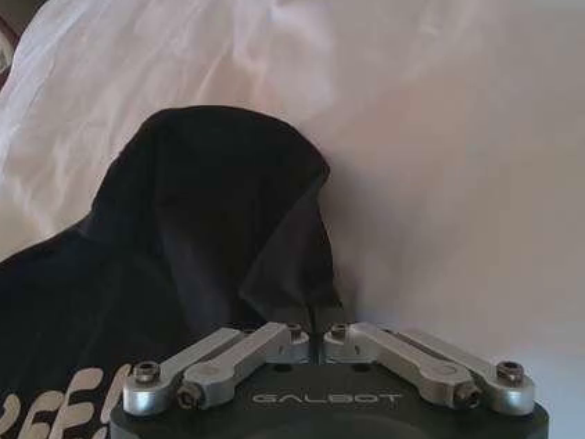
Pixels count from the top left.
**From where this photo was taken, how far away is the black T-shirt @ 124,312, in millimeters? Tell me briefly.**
The black T-shirt @ 124,312 is at a depth of 352 millimeters.

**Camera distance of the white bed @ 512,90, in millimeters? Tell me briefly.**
The estimated depth of the white bed @ 512,90 from the camera is 268 millimeters.

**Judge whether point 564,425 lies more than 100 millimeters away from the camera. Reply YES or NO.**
YES

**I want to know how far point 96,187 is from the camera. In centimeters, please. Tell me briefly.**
The camera is separated from point 96,187 by 49.8 centimeters.

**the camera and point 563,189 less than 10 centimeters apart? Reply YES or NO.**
NO

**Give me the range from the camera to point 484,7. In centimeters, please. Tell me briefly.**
The range from the camera to point 484,7 is 31.3 centimeters.

